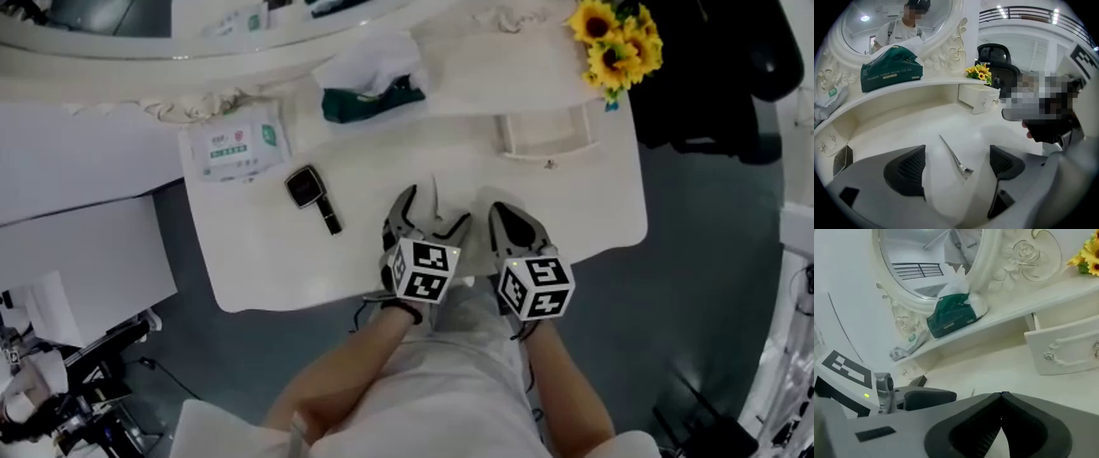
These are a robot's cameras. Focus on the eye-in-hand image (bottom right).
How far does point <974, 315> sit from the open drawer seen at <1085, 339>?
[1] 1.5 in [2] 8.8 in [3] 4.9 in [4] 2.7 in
[2]
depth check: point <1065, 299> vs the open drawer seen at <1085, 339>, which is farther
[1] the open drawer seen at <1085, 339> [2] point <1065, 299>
[2]
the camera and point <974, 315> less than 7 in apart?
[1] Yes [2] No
[2]
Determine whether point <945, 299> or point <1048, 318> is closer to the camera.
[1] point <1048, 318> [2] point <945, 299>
[1]
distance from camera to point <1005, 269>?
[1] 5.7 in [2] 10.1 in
[2]
